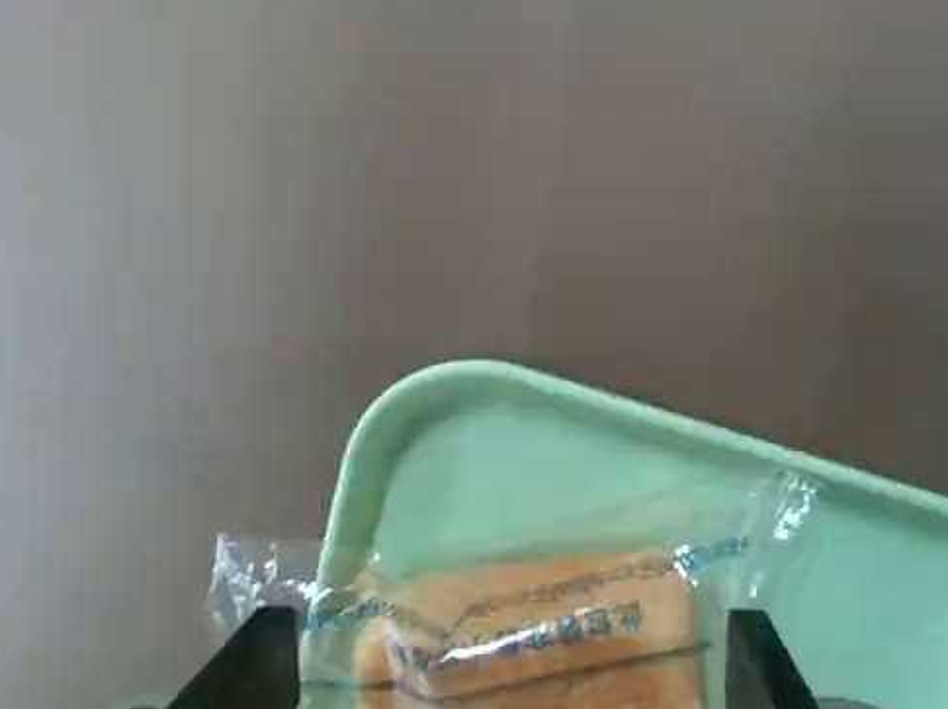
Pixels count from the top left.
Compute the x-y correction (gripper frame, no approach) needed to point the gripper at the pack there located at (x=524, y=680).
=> Move 1 mm right and 23 mm down.
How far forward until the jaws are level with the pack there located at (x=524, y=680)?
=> About 18 mm, forward only.
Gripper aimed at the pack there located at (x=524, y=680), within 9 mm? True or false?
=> False.
